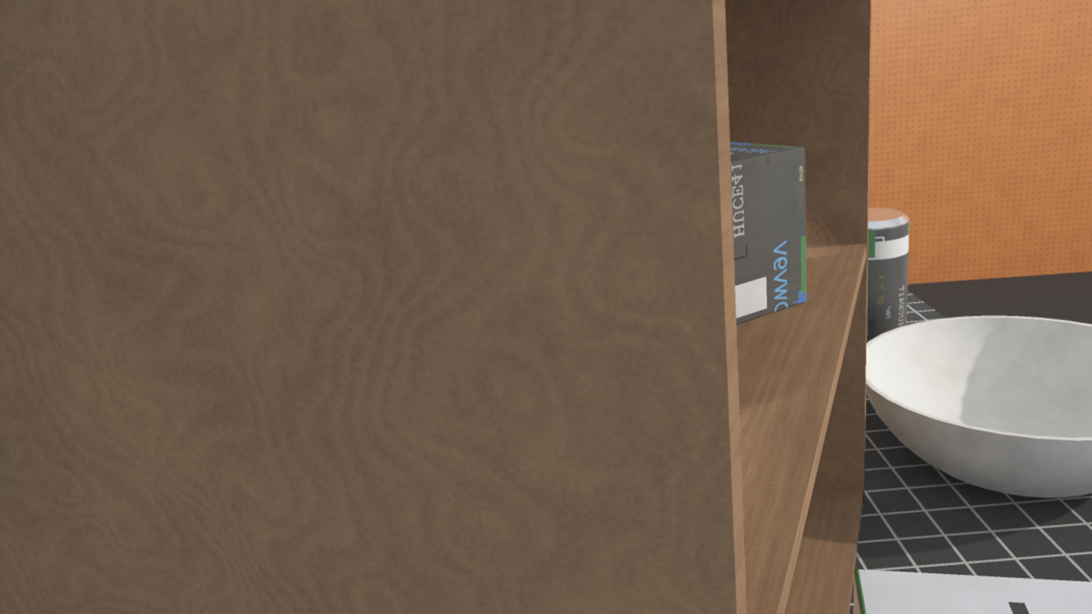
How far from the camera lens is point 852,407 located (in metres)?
0.489

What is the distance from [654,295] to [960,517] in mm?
436

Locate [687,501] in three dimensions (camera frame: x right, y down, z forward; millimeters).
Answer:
(22, 31, 134)

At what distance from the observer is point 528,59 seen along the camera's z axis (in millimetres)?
121

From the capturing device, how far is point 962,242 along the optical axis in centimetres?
308.0

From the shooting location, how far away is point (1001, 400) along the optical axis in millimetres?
584

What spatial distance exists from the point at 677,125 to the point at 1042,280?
3398 millimetres

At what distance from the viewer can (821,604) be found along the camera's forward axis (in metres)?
0.413

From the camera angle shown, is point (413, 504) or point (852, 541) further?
point (852, 541)

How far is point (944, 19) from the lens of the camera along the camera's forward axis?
2.853 m

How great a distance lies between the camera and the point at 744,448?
255mm

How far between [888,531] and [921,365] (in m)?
0.163

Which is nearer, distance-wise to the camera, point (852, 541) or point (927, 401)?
point (852, 541)

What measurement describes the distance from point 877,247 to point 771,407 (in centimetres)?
37.3

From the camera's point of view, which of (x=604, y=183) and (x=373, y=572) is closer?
(x=604, y=183)

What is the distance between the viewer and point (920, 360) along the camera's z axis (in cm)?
59.6

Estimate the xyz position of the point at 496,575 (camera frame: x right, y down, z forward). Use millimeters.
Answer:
(-9, 49, 155)

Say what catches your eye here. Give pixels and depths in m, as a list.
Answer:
- bowl (992,393): 0.588 m
